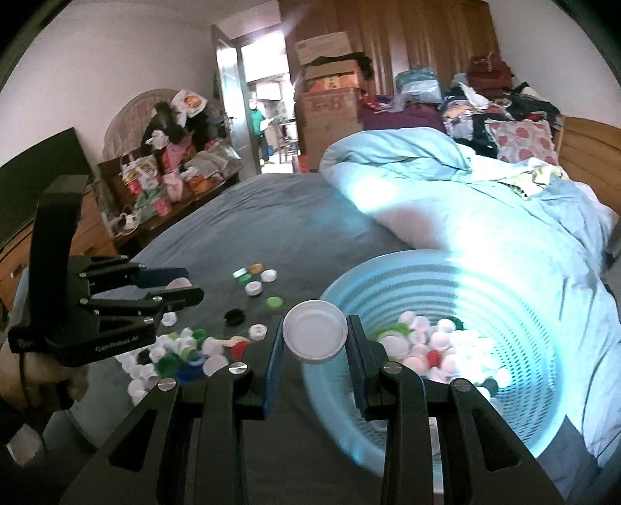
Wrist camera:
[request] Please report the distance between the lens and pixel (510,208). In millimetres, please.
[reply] Approximately 575 millimeters
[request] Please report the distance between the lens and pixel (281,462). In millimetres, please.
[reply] Approximately 208 millimeters
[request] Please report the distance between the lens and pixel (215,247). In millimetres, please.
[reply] Approximately 669 millimeters
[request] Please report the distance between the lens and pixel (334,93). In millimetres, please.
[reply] Approximately 1385 millimeters
